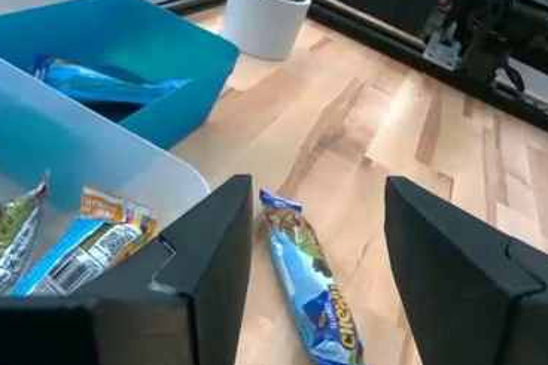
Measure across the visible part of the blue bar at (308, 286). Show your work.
Physical span ~ 3.1 cm
Edge pixels: (284, 297), (333, 275)
Span in pixels = sqrt((333 - 284)**2 + (297 - 275)**2) = 54 px
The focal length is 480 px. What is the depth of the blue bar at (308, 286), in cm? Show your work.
Depth = focal length * physical span / span in pixels = 480 * 3.1 / 54 = 27.6 cm
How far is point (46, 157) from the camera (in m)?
0.270
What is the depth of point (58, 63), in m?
0.368
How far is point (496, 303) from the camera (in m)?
0.062
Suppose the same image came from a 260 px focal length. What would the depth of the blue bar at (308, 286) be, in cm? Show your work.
Depth = focal length * physical span / span in pixels = 260 * 3.1 / 54 = 14.9 cm
